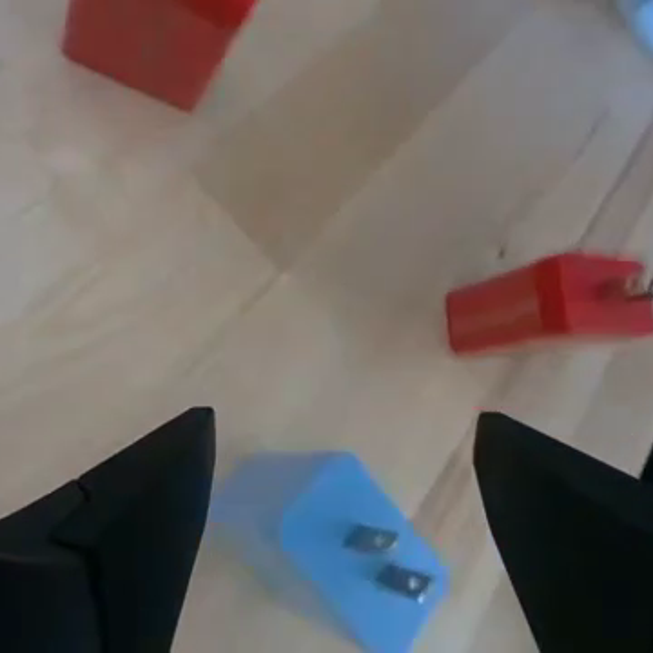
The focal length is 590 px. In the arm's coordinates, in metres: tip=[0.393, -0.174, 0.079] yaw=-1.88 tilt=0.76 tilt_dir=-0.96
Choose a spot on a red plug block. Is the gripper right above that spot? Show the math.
Red plug block: pixel (579, 296)
Where the gripper would land: (187, 450)
Gap right in the image: about 0.107 m
Gap up in the image: about 0.048 m
Image right, in the arm's axes = (cos(yaw), sin(yaw)) = (cos(-1.88), sin(-1.88)) = (-0.304, -0.953)
Image up, in the arm's axes = (-sin(yaw), cos(yaw)) = (0.953, -0.304)
Move = gap right * image right + gap up * image up = 0.107 * (-0.304, -0.953) + 0.048 * (0.953, -0.304) = (0.013, -0.117) m
Goal = tip + move = (0.393, -0.174) + (0.013, -0.117) = (0.406, -0.291) m
Distance to move = sqrt(0.013^2 + (-0.117)^2) = 0.118 m
Lined up (within 0.02 m)? 0.118 >= 0.02, so no
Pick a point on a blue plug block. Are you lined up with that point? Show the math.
Blue plug block: pixel (296, 499)
Where the gripper would land: (187, 450)
Gap right in the image: about 0.006 m
Gap up in the image: about -0.013 m
Image right, in the arm's axes = (cos(yaw), sin(yaw)) = (cos(-1.88), sin(-1.88)) = (-0.304, -0.953)
Image up, in the arm's axes = (-sin(yaw), cos(yaw)) = (0.953, -0.304)
Move = gap right * image right + gap up * image up = 0.006 * (-0.304, -0.953) + (-0.013) * (0.953, -0.304) = (-0.014, -0.002) m
Goal = tip + move = (0.393, -0.174) + (-0.014, -0.002) = (0.379, -0.176) m
Distance to move = sqrt((-0.014)^2 + (-0.002)^2) = 0.014 m
Lined up (within 0.02 m)? 0.014 < 0.02, so yes
